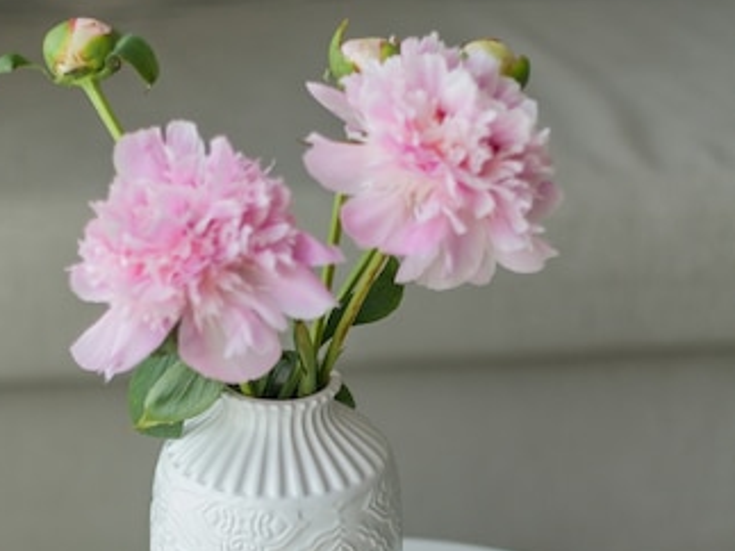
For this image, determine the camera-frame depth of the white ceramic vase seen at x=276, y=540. 149.0 centimeters
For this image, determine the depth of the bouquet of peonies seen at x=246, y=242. 137.2 centimeters
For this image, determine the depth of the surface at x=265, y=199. 137.6 centimeters
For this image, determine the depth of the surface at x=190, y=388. 146.2 centimeters
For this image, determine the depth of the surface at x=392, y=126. 138.5 centimeters
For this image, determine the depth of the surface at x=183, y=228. 136.4 centimeters
